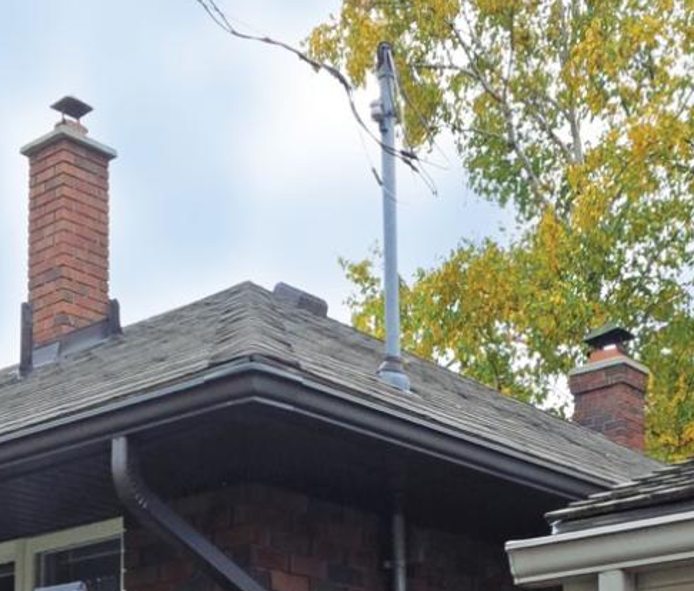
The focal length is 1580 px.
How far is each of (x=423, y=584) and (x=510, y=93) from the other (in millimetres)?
15908

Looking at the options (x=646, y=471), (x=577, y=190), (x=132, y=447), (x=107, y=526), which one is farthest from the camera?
(x=577, y=190)

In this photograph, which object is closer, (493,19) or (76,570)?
(76,570)

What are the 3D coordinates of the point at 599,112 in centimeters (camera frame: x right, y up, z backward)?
(339, 247, -2109)

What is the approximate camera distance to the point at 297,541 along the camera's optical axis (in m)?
6.84

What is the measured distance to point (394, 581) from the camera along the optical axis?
723 centimetres

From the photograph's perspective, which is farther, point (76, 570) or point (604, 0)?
point (604, 0)

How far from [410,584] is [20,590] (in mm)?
1861

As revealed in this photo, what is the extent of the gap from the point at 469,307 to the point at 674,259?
108 inches

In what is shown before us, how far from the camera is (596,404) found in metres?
12.9

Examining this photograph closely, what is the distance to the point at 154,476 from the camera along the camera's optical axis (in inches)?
259

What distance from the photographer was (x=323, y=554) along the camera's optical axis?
22.8 ft

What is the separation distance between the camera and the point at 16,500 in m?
6.84

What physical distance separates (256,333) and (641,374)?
728 cm

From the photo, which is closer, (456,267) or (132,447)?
(132,447)

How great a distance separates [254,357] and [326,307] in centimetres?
423

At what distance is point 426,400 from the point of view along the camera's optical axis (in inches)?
302

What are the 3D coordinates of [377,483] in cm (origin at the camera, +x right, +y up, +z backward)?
(14, -83, -693)

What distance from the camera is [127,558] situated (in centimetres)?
706

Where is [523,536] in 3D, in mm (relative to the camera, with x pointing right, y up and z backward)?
(912, -1245, -8136)

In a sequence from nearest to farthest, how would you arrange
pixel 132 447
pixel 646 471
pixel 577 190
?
pixel 132 447
pixel 646 471
pixel 577 190

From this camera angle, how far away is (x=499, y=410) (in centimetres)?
974

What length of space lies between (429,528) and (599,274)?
478 inches
